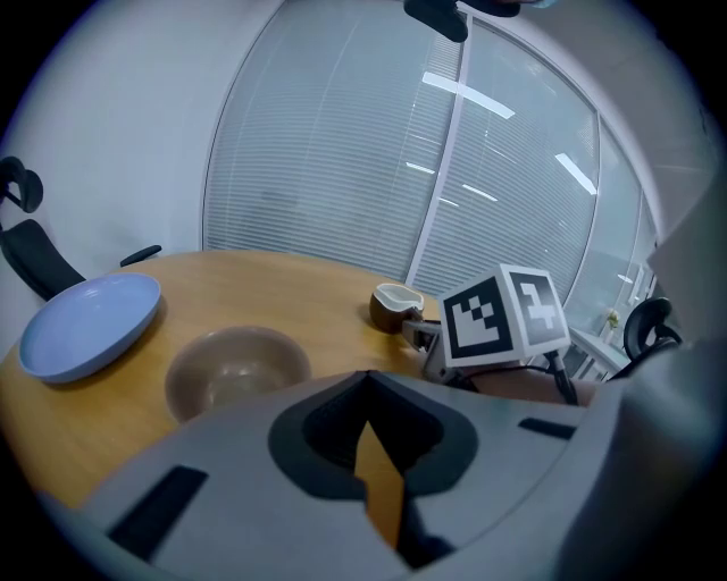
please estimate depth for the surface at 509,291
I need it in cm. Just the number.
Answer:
9.2
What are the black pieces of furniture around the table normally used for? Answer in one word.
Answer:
Sitting
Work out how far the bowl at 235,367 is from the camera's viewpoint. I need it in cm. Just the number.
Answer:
13.8
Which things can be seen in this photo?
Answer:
A wooden table with a light blue dish, a beige bowl, a small brown and white pitcher and a gripper with a marker cube, plus black chairs and windows with blinds.
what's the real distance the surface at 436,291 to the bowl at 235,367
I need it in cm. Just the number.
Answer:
73.4
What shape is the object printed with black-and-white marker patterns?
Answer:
A cube
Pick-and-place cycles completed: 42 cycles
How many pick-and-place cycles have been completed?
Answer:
42 cycles have been completed.
